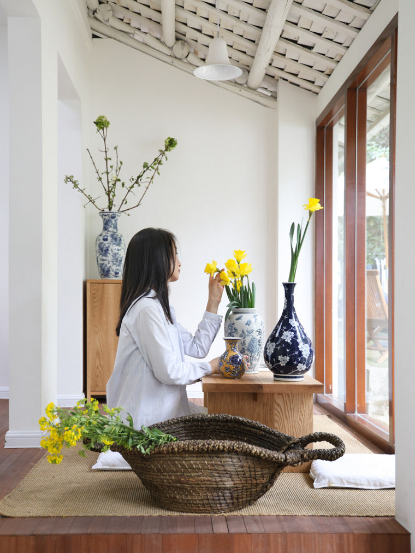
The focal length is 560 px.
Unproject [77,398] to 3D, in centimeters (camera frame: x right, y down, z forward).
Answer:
(-93, 87, 400)

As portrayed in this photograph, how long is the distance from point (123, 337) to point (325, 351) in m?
2.41

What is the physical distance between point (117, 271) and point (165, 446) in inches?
101

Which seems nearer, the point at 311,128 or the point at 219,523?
the point at 219,523

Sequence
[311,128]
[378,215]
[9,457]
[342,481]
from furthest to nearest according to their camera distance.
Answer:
[311,128]
[378,215]
[9,457]
[342,481]

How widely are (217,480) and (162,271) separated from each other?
0.84m

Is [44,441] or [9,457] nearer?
[44,441]

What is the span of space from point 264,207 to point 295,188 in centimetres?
32

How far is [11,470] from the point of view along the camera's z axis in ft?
7.80

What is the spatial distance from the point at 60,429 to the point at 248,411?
2.77 feet

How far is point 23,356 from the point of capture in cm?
274

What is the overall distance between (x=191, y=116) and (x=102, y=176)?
875mm

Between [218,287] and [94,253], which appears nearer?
[218,287]

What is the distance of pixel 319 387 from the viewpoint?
2.13m

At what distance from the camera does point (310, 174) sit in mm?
4445

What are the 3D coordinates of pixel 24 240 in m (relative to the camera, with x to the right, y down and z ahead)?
(-0.90, -0.18, 2.75)

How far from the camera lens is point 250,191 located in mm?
4625

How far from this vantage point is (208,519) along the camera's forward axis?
1.75 m

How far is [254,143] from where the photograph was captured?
15.2 ft

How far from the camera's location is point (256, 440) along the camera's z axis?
79.0 inches

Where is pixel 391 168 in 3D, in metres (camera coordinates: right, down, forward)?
(0.91, -0.53, 2.76)

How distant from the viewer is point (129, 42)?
4562 mm

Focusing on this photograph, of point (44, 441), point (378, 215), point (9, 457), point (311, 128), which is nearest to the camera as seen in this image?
point (44, 441)
